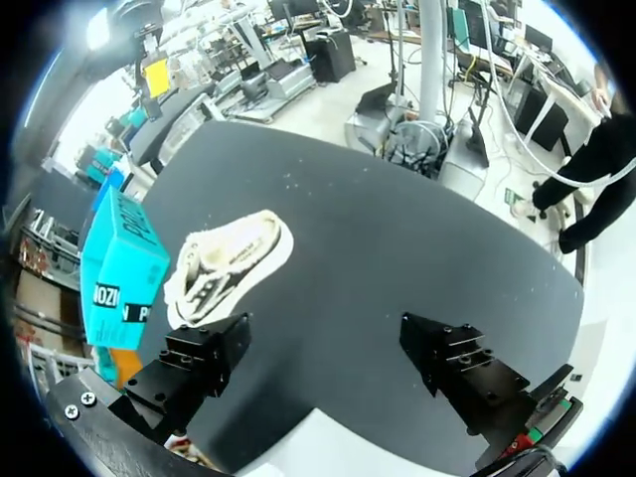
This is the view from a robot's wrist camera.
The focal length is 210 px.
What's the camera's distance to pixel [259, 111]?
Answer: Maybe 168.6 cm.
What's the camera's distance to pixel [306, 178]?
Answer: Maybe 35.3 cm.
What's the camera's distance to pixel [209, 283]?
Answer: Maybe 22.1 cm.
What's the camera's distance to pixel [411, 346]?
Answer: Maybe 8.8 cm.
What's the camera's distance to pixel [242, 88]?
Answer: Maybe 176.7 cm.
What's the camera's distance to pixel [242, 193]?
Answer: Maybe 38.1 cm.
